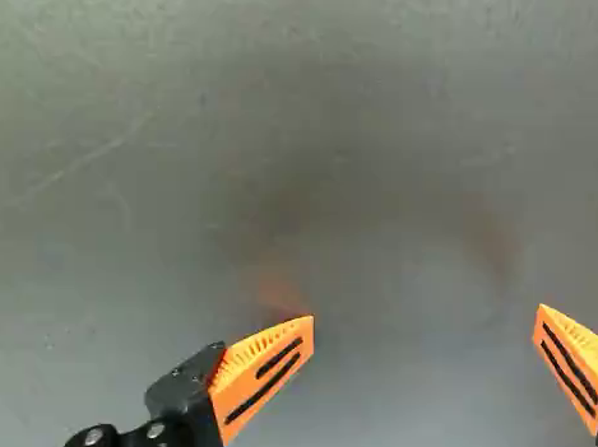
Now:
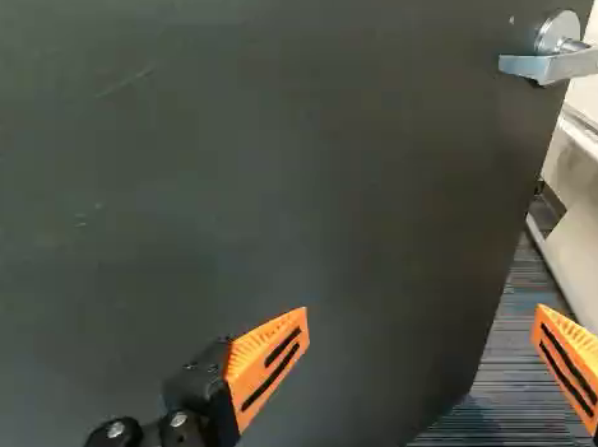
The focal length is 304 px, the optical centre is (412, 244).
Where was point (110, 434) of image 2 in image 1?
on the gripper
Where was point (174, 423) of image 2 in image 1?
on the gripper
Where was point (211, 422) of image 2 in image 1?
on the gripper
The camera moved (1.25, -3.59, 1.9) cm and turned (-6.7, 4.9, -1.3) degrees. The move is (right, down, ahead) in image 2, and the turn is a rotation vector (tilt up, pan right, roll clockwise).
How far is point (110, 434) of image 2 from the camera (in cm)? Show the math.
In image 1: it moves with the camera, so can't triangulate
Estimated depth ≈ 9.6 cm
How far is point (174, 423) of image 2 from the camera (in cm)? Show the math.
In image 1: it moves with the camera, so can't triangulate
Estimated depth ≈ 9.9 cm
